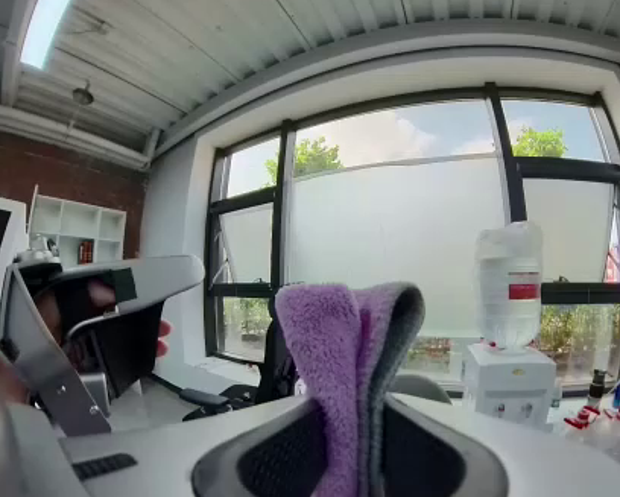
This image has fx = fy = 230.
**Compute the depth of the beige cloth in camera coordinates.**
no beige cloth visible

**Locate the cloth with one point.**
(342, 397)

